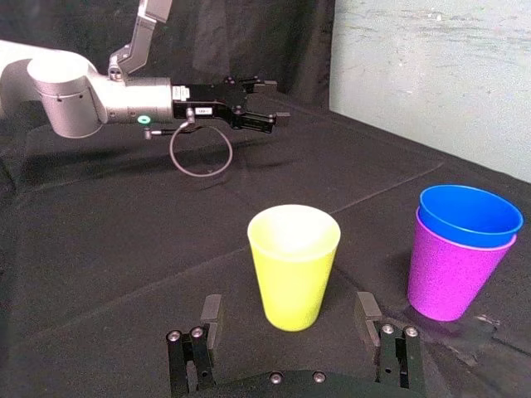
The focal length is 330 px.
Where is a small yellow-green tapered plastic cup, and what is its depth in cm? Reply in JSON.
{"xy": [294, 238], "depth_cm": 25.9}
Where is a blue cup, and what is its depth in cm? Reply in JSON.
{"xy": [469, 215], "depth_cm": 25.5}
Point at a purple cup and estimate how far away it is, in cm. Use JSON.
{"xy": [449, 271], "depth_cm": 22.3}
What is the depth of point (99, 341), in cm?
24.6
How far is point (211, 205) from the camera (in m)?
0.410
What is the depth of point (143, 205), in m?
0.411
